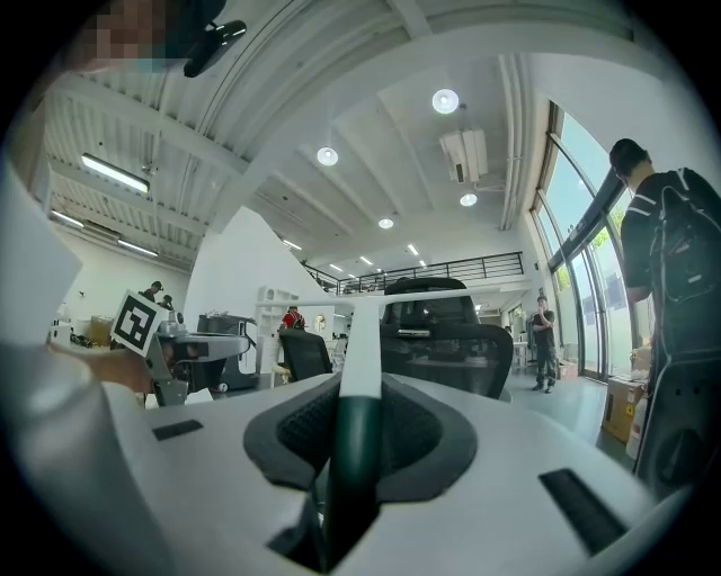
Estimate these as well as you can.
The point at <480, 280> lies at roughly 4.62 m from the camera.
From the viewpoint of this photo, the point at <402, 351> is 0.52 m away.
Judging by eye, the point at <221, 322> is 1.88 m from the camera.
The point at <335, 142> is more remote from the camera than the point at <229, 231> by 0.77 m.
